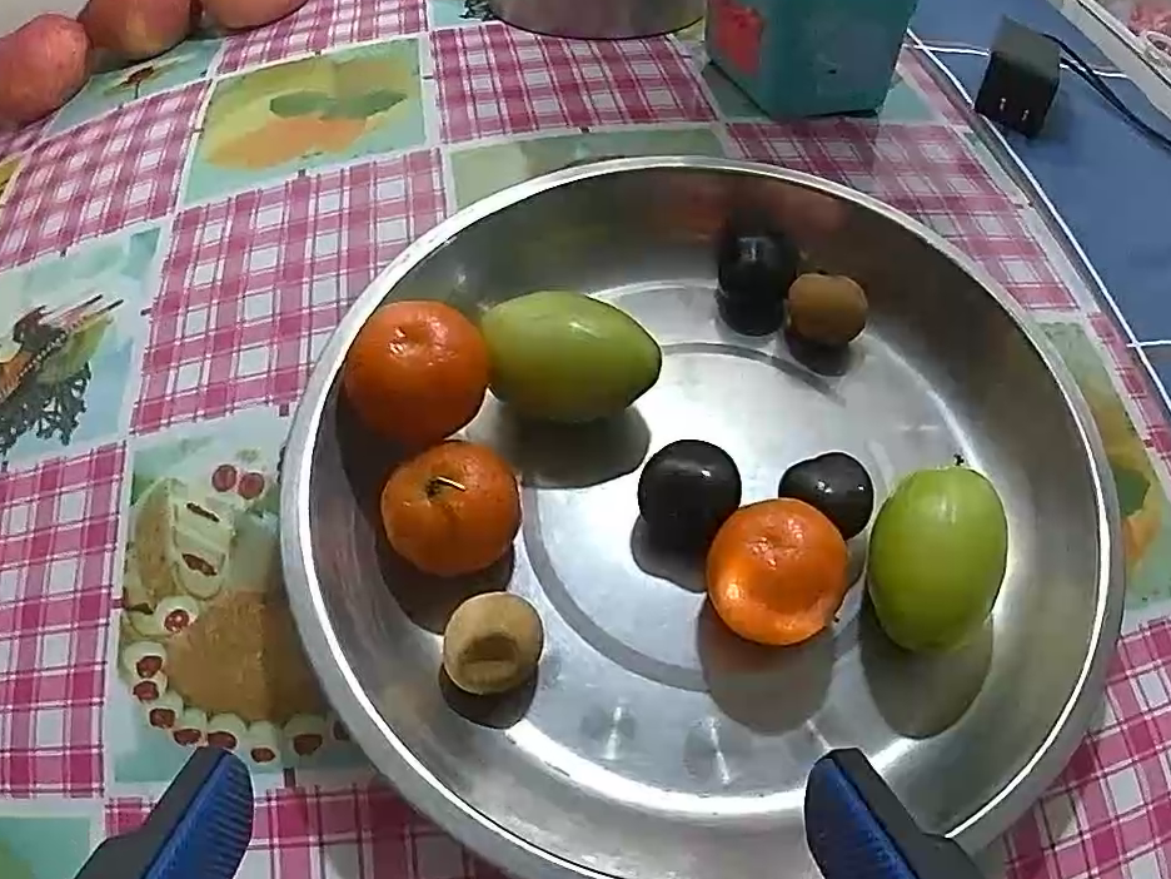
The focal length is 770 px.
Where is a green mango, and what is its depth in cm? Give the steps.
Pixel: (572, 357)
Opposite edges: (490, 369), (654, 340)
Apparent size = √((654 - 490)² + (369 - 340)²) = 167 px
Real size ≈ 4.5 cm
Depth = focal length × real size / apparent size = 770 × 4.5 / 167 = 20.7 cm
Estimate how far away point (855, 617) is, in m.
0.197
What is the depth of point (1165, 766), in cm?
16.3
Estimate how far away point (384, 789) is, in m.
0.191
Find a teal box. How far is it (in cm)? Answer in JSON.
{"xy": [808, 13], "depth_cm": 23.4}
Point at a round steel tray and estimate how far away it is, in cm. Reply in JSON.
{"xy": [641, 781], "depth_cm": 18.4}
